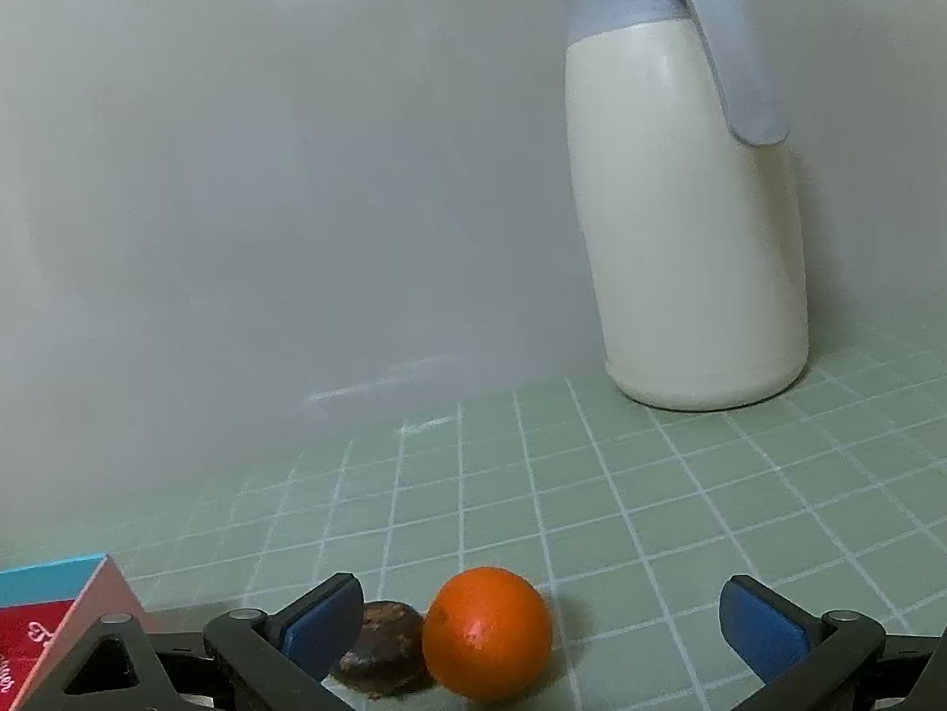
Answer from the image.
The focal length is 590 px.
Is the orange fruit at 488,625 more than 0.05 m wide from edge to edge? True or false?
False
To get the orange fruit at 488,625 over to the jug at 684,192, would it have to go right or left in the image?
Right
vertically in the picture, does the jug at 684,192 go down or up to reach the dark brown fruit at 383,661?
Down
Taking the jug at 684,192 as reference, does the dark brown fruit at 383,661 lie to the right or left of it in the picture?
Left
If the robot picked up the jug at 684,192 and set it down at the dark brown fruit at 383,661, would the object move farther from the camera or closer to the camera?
Closer
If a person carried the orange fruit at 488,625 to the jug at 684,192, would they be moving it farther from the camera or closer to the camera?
Farther
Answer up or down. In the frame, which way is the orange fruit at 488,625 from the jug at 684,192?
Down
